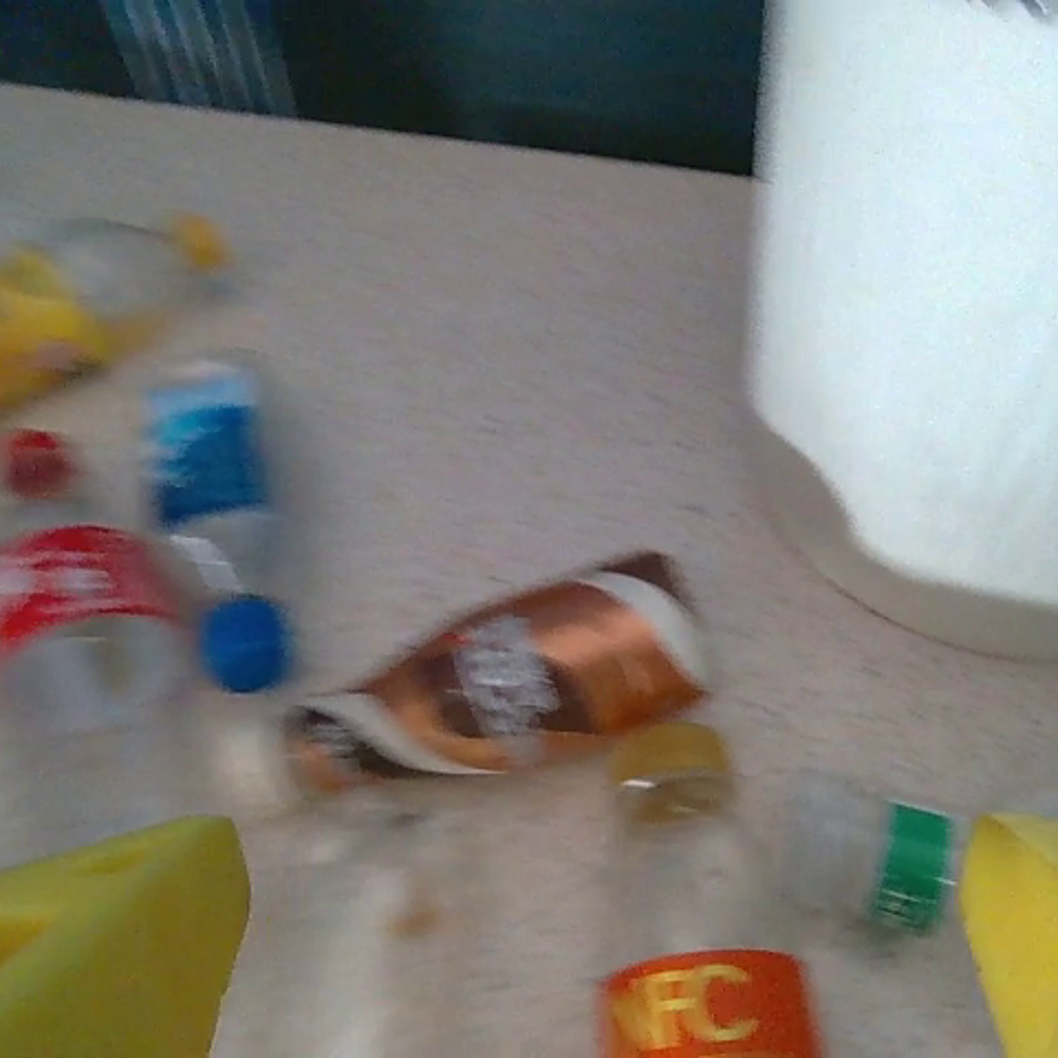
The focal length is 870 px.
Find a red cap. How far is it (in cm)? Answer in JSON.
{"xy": [38, 461], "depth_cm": 35.5}
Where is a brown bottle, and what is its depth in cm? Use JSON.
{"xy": [571, 662], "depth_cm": 27.1}
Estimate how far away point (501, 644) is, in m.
0.277
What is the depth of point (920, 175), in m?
0.214
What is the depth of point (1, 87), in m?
0.660
